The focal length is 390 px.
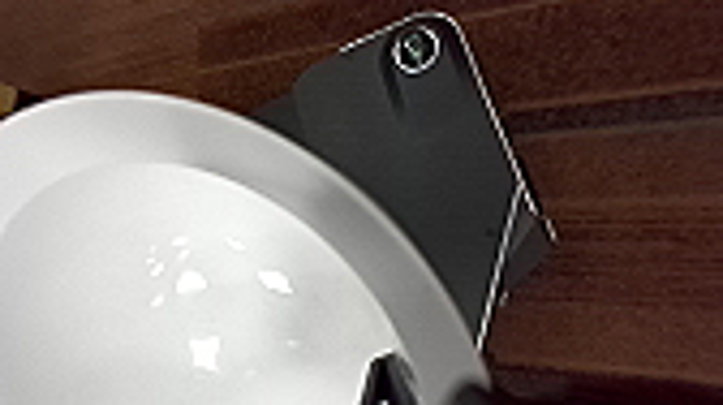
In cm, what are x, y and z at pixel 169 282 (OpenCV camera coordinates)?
(-7.6, 3.2, 15.5)

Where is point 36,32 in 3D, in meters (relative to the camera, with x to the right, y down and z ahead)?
(-0.960, -0.505, 1.150)

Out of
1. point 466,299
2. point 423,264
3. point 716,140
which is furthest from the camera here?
point 716,140

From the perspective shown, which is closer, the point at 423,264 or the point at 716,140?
the point at 423,264

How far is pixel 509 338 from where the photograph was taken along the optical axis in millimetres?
657

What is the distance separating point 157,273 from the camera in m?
0.15

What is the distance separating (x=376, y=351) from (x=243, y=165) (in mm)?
80

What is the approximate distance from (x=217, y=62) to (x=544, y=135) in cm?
72.8

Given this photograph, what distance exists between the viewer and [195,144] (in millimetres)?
128

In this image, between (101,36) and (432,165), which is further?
(101,36)

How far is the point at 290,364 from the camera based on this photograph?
0.494ft

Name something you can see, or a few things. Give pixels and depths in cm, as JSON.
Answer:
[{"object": "glossy white bowl", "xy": [191, 269], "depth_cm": 15.5}]

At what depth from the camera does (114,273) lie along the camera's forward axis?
154 millimetres

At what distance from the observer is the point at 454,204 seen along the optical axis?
43.1cm

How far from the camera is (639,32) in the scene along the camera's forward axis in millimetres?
615

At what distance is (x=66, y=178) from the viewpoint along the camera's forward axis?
141mm

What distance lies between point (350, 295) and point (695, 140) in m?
0.68

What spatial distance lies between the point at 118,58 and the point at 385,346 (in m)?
1.19
